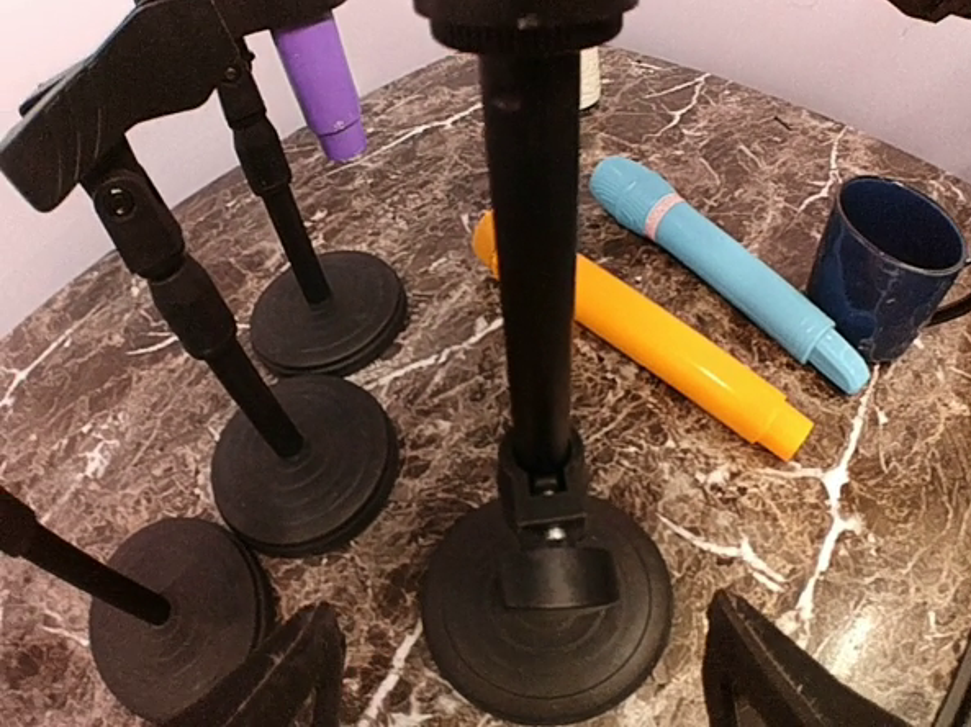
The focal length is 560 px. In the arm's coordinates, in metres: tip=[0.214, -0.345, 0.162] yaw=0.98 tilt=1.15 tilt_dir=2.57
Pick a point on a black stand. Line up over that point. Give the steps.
Black stand: at (184, 596)
Where the gripper would land: (537, 698)
Error right in the image: about -0.170 m
Error up in the image: about 0.033 m
Image right, in the arm's axes = (cos(yaw), sin(yaw)) = (cos(0.98), sin(0.98)) = (0.557, 0.830)
Image up, in the arm's axes = (-sin(yaw), cos(yaw)) = (-0.830, 0.557)
Move = error right * image right + error up * image up = -0.170 * (0.557, 0.830) + 0.033 * (-0.830, 0.557) = (-0.122, -0.123) m
Target = tip + move = (0.214, -0.345) + (-0.122, -0.123) = (0.092, -0.468) m
Distance to move = sqrt((-0.122)^2 + (-0.123)^2) = 0.173 m
Lined up before moving (within 0.02 m)? 0.173 >= 0.02, so no
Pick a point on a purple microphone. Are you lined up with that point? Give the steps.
Purple microphone: at (311, 48)
Where the gripper would land: (537, 698)
Error right in the image: about -0.095 m
Error up in the image: about 0.235 m
Image right, in the arm's axes = (cos(yaw), sin(yaw)) = (cos(0.98), sin(0.98)) = (0.557, 0.830)
Image up, in the arm's axes = (-sin(yaw), cos(yaw)) = (-0.830, 0.557)
Move = error right * image right + error up * image up = -0.095 * (0.557, 0.830) + 0.235 * (-0.830, 0.557) = (-0.248, 0.052) m
Target = tip + move = (0.214, -0.345) + (-0.248, 0.052) = (-0.034, -0.293) m
Distance to move = sqrt((-0.248)^2 + 0.052^2) = 0.253 m
Lined up (within 0.02 m)? 0.253 >= 0.02, so no
